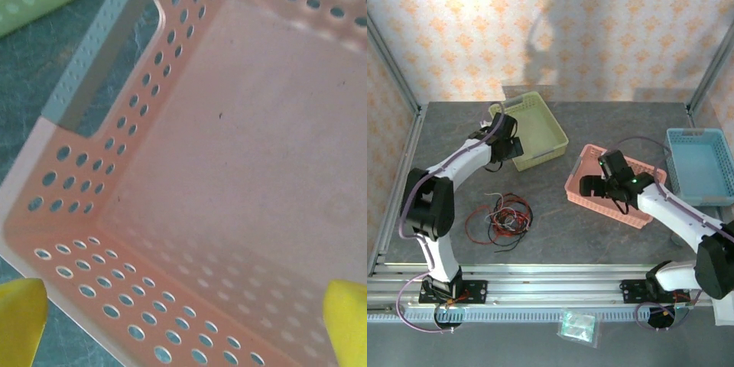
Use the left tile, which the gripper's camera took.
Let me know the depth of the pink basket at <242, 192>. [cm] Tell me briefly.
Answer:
19.7 cm.
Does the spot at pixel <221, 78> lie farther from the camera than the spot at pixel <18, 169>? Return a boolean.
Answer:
True
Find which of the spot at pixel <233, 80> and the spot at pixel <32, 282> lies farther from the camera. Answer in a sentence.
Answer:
The spot at pixel <233, 80> is the farther one.
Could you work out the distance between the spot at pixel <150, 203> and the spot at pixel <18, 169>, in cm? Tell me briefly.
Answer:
Somewhere around 9.1 cm.
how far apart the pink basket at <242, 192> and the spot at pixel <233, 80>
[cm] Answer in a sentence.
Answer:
It's about 7.7 cm.
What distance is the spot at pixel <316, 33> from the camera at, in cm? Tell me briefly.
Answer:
Around 19.4 cm.
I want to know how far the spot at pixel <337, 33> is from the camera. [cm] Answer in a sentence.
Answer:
It's about 18.8 cm away.
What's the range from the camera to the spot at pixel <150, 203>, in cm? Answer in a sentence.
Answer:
It's about 21.0 cm away.
